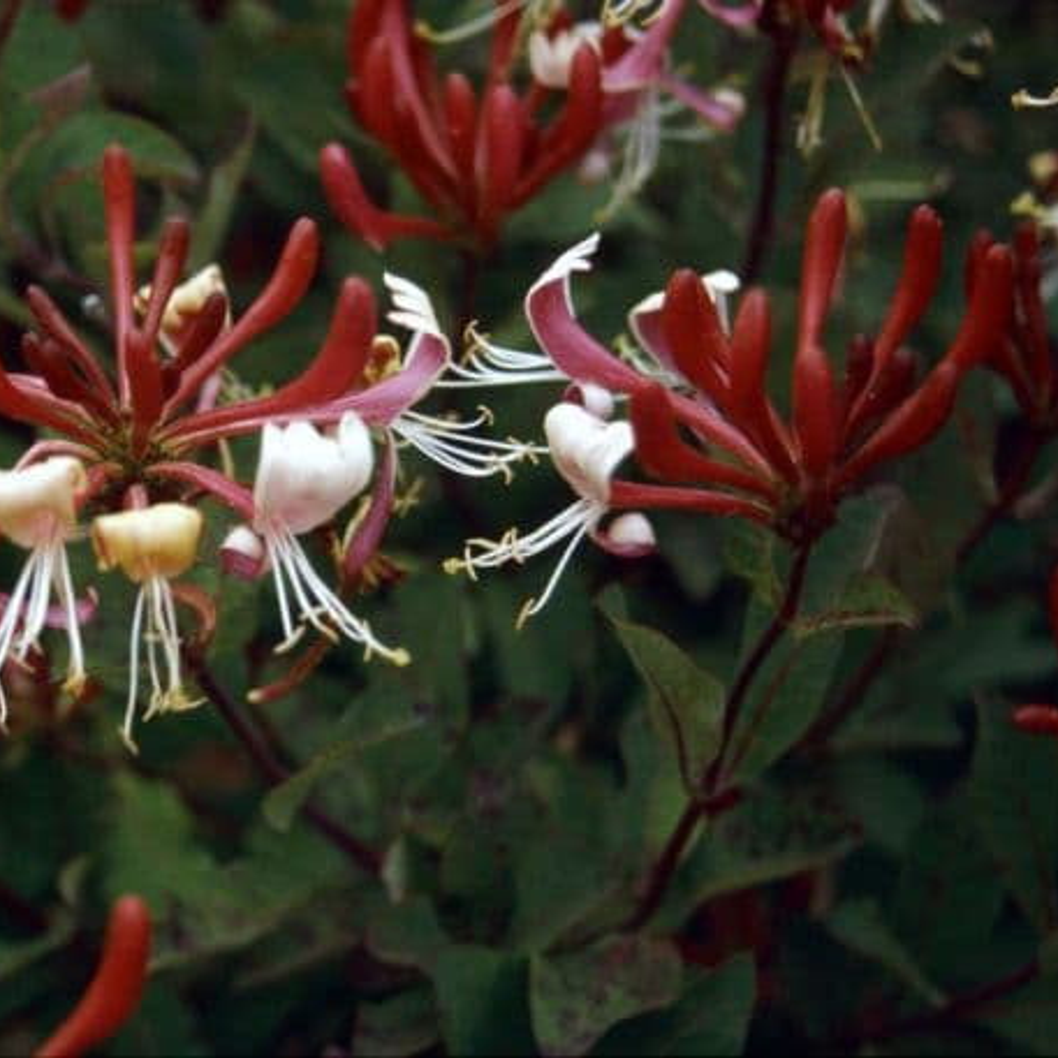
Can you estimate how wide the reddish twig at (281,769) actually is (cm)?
roughly 0.3 centimetres
